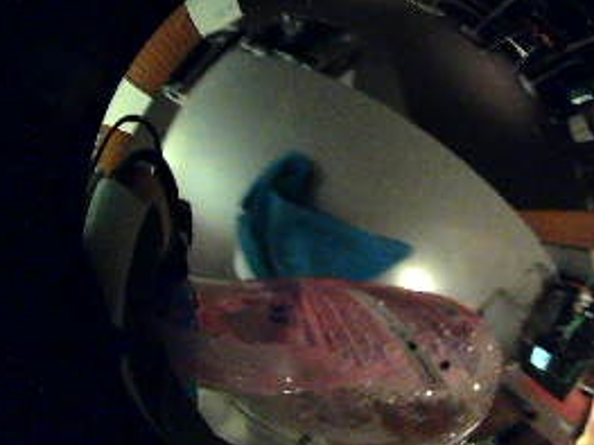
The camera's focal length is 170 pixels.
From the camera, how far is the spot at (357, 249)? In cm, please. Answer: Somewhere near 35.1 cm.
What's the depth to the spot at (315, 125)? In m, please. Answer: About 0.374 m.
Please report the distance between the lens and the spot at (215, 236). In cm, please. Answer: About 46.8 cm from the camera.
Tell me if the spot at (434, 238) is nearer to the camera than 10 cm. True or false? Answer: false
